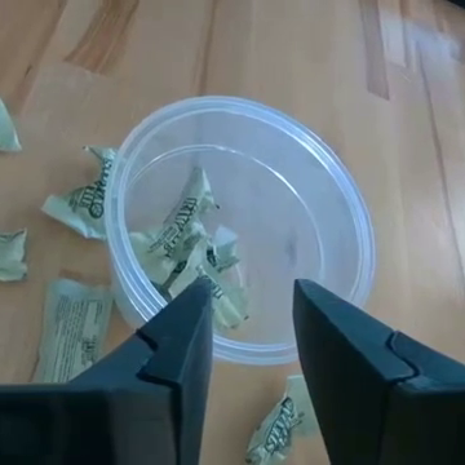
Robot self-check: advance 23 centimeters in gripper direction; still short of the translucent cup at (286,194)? no
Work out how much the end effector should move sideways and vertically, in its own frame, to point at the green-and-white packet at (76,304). 7.9 centimeters left; 4.6 centimeters down
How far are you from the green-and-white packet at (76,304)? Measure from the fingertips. approximately 12.0 centimeters
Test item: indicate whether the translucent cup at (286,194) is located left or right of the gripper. right
